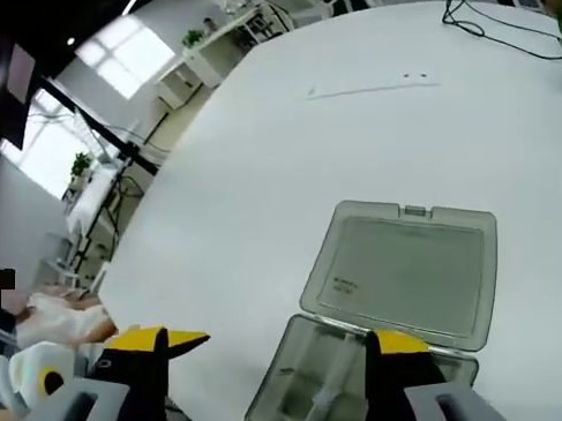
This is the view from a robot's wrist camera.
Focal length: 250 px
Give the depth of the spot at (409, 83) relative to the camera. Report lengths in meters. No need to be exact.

0.33 meters.

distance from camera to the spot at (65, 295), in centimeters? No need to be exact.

88 centimeters.

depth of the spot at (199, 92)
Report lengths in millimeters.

3997 millimeters.

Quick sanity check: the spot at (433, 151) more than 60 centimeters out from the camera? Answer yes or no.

No.

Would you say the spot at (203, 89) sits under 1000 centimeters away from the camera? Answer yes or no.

Yes.

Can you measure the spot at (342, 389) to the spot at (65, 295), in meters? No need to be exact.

1.45 meters.

